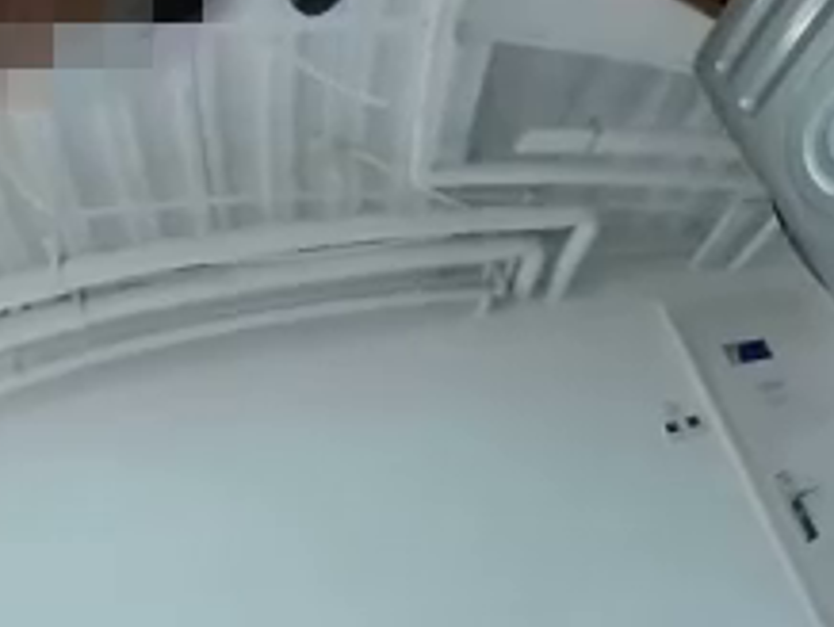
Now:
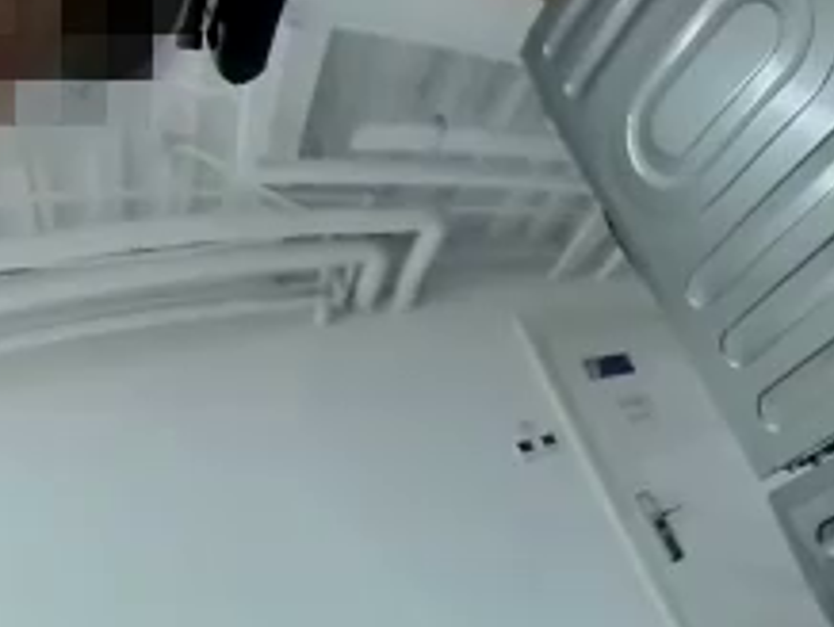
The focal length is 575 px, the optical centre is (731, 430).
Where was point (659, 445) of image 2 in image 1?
[796, 428]
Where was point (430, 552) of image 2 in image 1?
[584, 524]
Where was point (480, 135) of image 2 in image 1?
[629, 136]
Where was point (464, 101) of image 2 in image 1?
[613, 104]
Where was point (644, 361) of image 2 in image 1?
[781, 347]
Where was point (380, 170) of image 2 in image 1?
[538, 170]
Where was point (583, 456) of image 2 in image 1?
[725, 438]
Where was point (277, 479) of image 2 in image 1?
[445, 455]
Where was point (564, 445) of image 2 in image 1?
[707, 427]
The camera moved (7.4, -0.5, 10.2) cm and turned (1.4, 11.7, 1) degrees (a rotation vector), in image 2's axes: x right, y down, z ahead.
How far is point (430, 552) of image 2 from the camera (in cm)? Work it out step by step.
Match in image 1: (584, 524)
Lens distortion: too large to triangulate
Estimated depth: about 177.8 cm
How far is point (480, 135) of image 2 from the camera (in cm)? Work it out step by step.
Match in image 1: (629, 136)
Lens distortion: too large to triangulate
Estimated depth: about 163.7 cm
